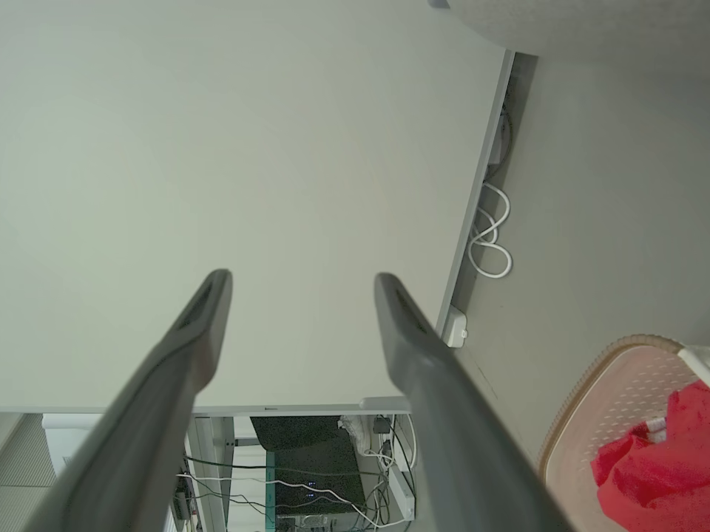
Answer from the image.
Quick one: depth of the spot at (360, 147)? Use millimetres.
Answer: 699 millimetres.
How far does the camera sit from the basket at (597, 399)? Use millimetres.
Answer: 432 millimetres.
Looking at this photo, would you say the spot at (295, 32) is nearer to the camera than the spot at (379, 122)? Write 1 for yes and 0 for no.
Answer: 1
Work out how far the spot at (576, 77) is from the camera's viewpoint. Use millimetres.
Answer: 629 millimetres.
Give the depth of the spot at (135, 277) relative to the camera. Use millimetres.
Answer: 727 millimetres.
